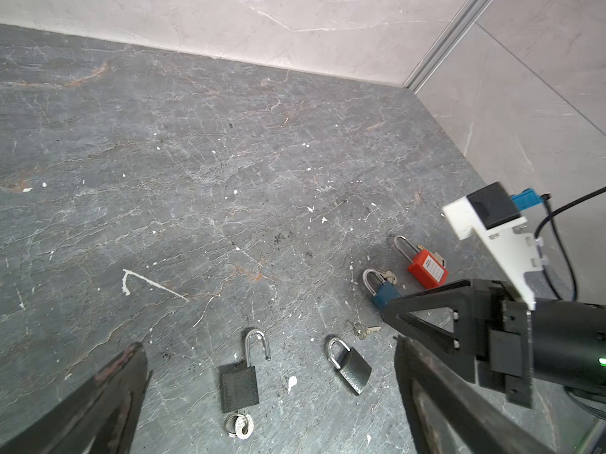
**Looking through the gripper camera, what's the vertical distance between the gripper's aim line and the small dark padlock seen at (356, 369)? Reply in plain English.**
In the eye-in-hand camera, the up/down gap between the gripper's aim and the small dark padlock seen at (356, 369) is 0.166 m down.

**How far do the fingertips need to slide left or right to match up with the red padlock seen at (427, 268)? Reply in plain English.**
The off-center distance of the red padlock seen at (427, 268) from the gripper centerline is 0.224 m right.

**Please estimate the fingertips' distance from the blue padlock seen at (386, 290). Reply in plain English.**
Measured from the fingertips, the blue padlock seen at (386, 290) is 0.281 m away.

**What's the horizontal offset of the small dark padlock seen at (356, 369) from the tool tip in this view? Reply in plain English.**
The sideways correction needed to align the end effector with the small dark padlock seen at (356, 369) is 0.088 m right.

**remaining gripper advance to the red padlock seen at (427, 268)? Reply in plain English.**
Along the tool axis, the red padlock seen at (427, 268) sits beyond the tool tip by 0.230 m.

